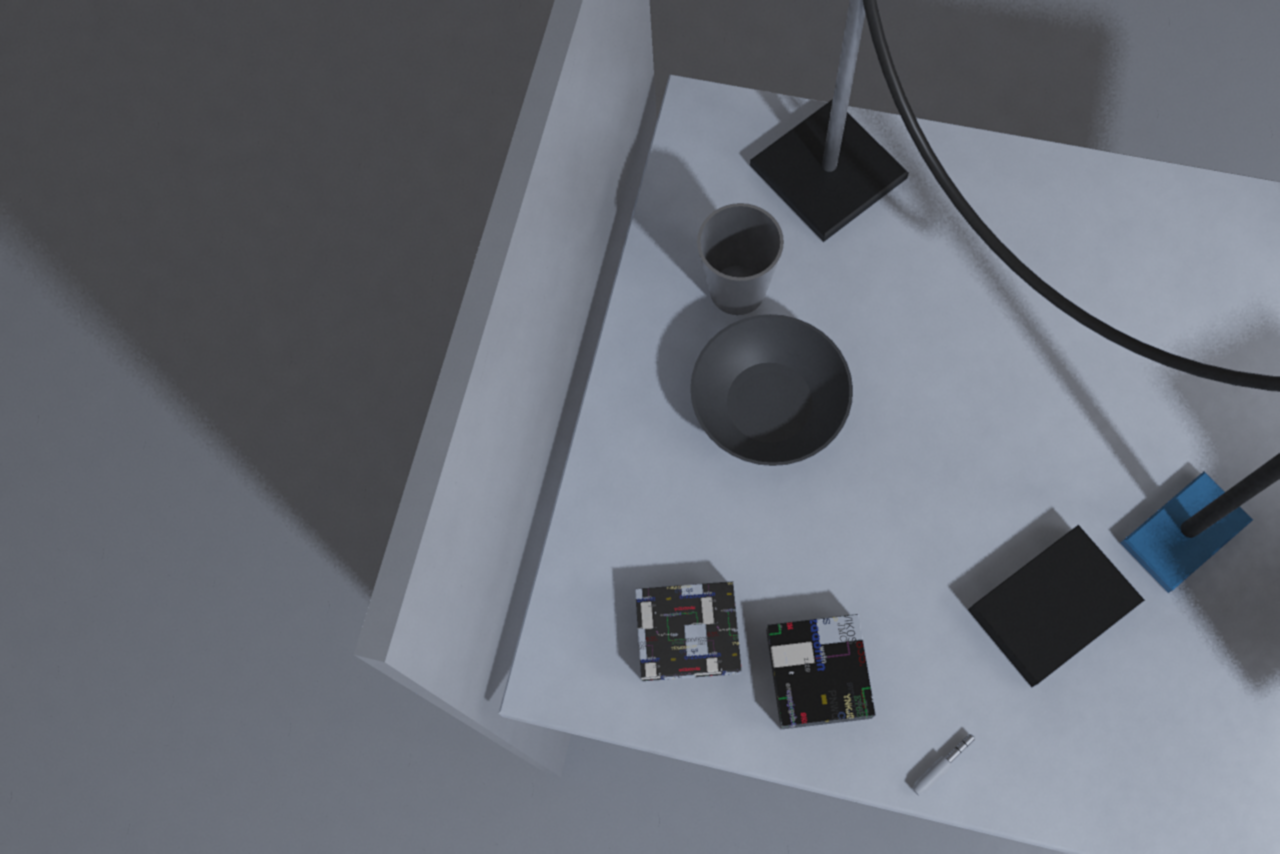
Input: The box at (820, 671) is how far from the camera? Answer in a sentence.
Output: I'd estimate 1.0 metres.
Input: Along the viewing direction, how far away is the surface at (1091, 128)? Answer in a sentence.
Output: The camera is 2.0 metres from the surface at (1091, 128).
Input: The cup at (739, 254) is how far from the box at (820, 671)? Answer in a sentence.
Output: They're about 0.4 metres apart.
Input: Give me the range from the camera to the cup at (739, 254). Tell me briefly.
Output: Maybe 1.2 metres.
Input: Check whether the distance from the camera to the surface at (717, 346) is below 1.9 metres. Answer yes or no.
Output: yes
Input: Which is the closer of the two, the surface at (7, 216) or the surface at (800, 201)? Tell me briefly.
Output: the surface at (800, 201)
